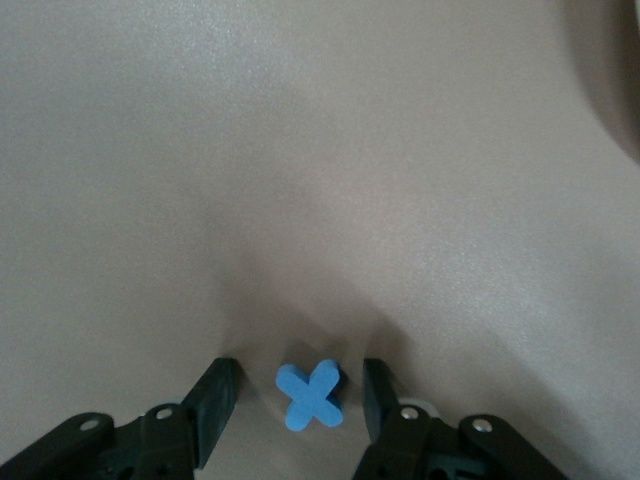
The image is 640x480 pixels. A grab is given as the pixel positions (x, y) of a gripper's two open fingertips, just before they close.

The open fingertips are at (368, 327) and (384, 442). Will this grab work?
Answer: No

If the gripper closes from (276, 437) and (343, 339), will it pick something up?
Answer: Yes

